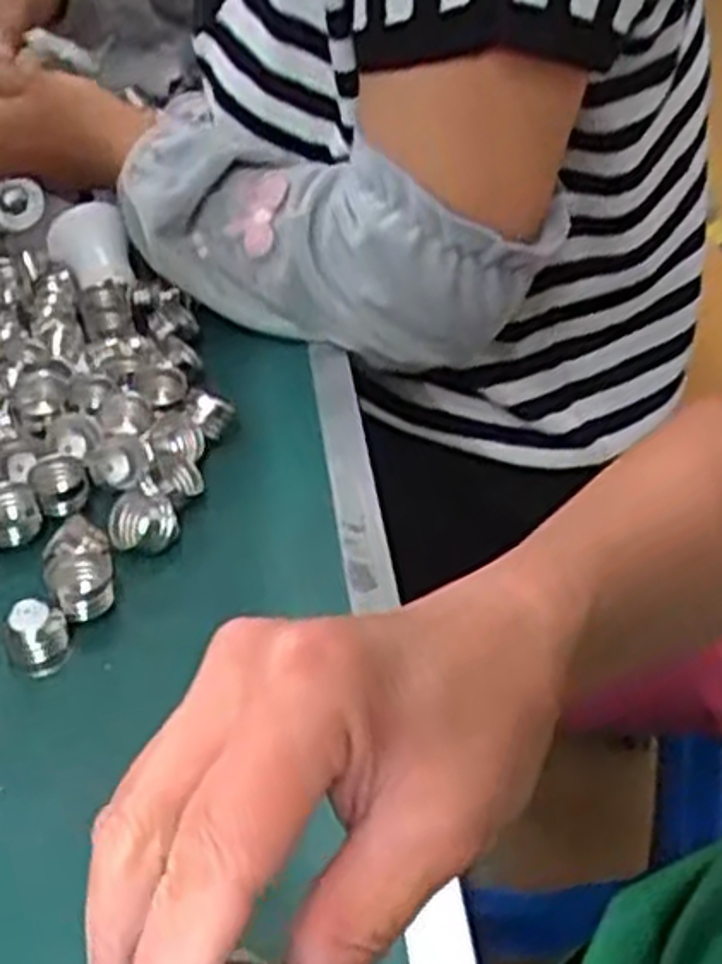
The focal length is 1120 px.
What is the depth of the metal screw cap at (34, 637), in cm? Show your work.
Edge pixels: (37, 598), (37, 676)
Physical span ≈ 3.1 cm
Span in the image = 676 - 598 = 78 px
Depth = focal length * physical span / span in the image = 1120 * 3.1 / 78 = 44.5 cm
